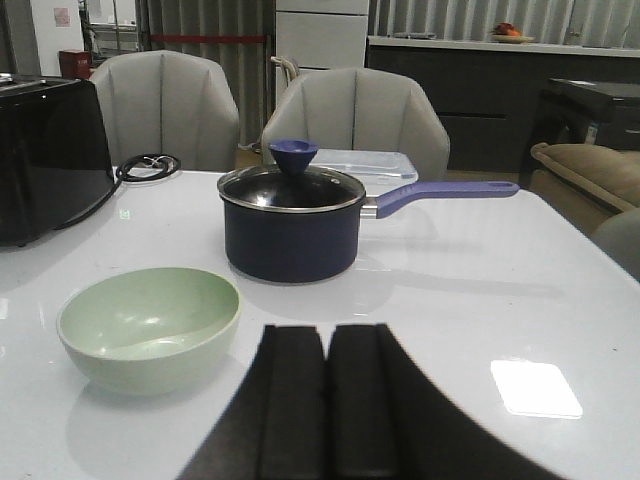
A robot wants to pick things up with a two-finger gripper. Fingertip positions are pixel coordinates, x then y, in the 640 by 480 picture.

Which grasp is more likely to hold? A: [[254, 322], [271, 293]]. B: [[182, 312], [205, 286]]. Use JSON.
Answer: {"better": "B", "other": "finger_hits_object"}

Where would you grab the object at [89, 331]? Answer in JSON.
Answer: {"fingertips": [[27, 360], [115, 342]]}

